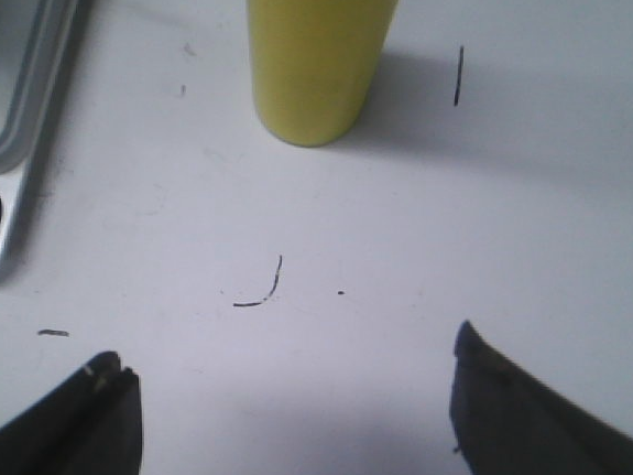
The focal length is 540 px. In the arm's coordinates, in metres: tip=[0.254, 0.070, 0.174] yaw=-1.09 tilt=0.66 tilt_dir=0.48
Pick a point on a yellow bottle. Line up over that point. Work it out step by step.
Yellow bottle: at (318, 36)
Where the gripper would land: (295, 399)
Offset right in the picture: about 0.012 m
Offset up in the picture: about 0.127 m
Picture right, in the arm's axes = (cos(yaw), sin(yaw)) = (cos(-1.09), sin(-1.09)) = (0.462, -0.887)
Picture up, in the arm's axes = (-sin(yaw), cos(yaw)) = (0.887, 0.462)
Move = offset right * picture right + offset up * picture up = 0.012 * (0.462, -0.887) + 0.127 * (0.887, 0.462) = (0.118, 0.048) m
Goal = tip + move = (0.254, 0.070) + (0.118, 0.048) = (0.372, 0.118) m
Distance to move = sqrt(0.118^2 + 0.048^2) = 0.127 m
Lined up to begin with (within 0.02 m)? 0.127 >= 0.02, so no
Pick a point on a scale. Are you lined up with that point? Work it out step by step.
Scale: at (0, 36)
Where the gripper would land: (295, 399)
Offset right in the picture: about -0.143 m
Offset up in the picture: about 0.176 m
Picture right, in the arm's axes = (cos(yaw), sin(yaw)) = (cos(-1.09), sin(-1.09)) = (0.462, -0.887)
Picture up, in the arm's axes = (-sin(yaw), cos(yaw)) = (0.887, 0.462)
Move = offset right * picture right + offset up * picture up = -0.143 * (0.462, -0.887) + 0.176 * (0.887, 0.462) = (0.090, 0.208) m
Goal = tip + move = (0.254, 0.070) + (0.090, 0.208) = (0.344, 0.278) m
Distance to move = sqrt(0.090^2 + 0.208^2) = 0.227 m
Lined up (within 0.02 m)? 0.227 >= 0.02, so no
